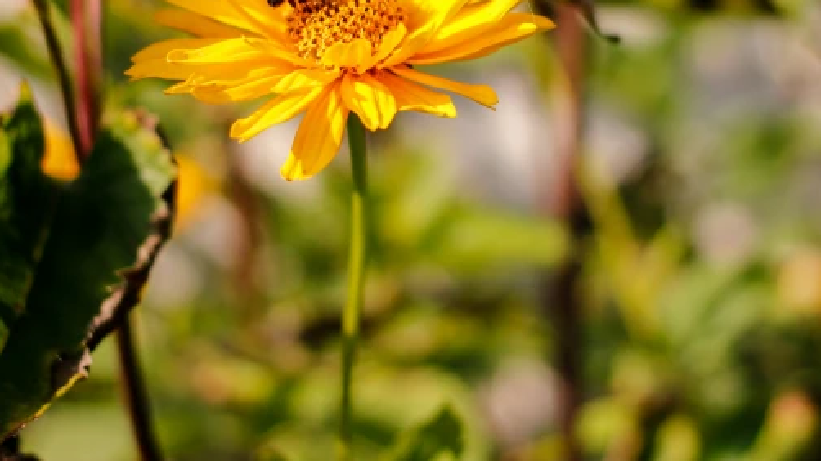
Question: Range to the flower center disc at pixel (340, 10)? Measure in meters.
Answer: Approximately 0.309 meters.

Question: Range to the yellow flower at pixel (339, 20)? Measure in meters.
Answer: Approximately 0.310 meters.

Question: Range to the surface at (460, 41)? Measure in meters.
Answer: Approximately 0.288 meters.

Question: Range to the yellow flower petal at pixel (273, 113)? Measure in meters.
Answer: Approximately 0.276 meters.

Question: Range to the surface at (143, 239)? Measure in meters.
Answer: Approximately 0.297 meters.

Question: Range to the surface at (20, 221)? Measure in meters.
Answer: Approximately 0.303 meters.

